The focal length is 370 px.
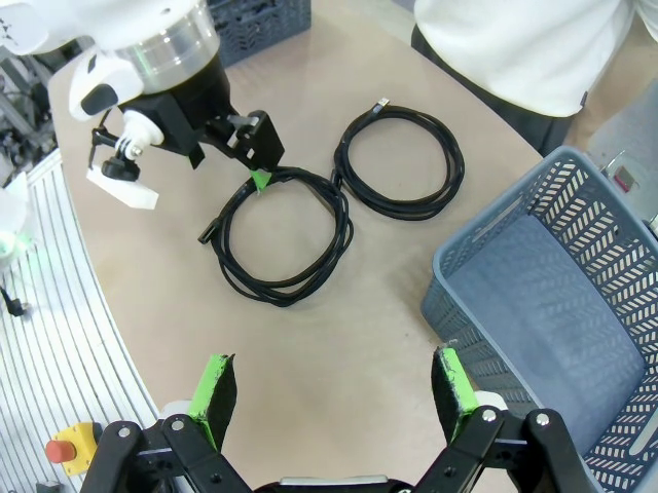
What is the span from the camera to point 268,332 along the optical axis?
0.394 meters

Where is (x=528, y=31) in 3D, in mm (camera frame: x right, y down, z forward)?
(263, -294, 378)

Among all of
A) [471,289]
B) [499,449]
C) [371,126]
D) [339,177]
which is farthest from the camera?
[371,126]

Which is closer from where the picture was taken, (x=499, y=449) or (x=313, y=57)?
(x=499, y=449)

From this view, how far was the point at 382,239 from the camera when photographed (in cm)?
42.7

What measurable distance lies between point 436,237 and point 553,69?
0.305 metres

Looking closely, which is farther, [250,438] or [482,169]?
[482,169]

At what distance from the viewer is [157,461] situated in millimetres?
83

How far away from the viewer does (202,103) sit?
276 mm

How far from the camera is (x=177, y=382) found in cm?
37.7

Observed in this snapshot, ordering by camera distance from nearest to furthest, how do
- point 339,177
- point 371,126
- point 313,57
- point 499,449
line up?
1. point 499,449
2. point 339,177
3. point 371,126
4. point 313,57

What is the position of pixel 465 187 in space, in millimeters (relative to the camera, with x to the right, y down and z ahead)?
(173, -85, 449)

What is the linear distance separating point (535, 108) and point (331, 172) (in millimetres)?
323

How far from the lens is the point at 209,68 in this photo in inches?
10.22

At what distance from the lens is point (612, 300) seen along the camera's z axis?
36.7cm

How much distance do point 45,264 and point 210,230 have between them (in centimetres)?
46.5

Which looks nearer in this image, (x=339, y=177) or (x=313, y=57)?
(x=339, y=177)

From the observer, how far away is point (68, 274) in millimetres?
581

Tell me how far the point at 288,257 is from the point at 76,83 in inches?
11.35

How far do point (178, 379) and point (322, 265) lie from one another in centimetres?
20.8

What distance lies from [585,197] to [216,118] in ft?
1.259

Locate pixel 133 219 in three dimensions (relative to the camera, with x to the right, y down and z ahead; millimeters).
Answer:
(-268, -47, 458)

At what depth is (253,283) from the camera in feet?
1.319
